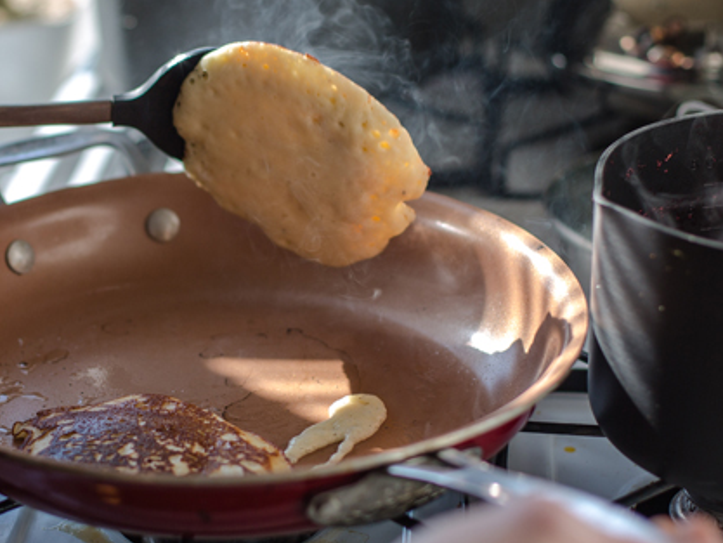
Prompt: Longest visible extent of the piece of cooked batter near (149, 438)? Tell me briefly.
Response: around 10.6cm

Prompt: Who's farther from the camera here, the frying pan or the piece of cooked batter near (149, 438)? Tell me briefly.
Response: The frying pan, it's more distant.

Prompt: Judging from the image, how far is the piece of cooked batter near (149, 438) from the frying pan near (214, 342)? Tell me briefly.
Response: approx 10.9cm

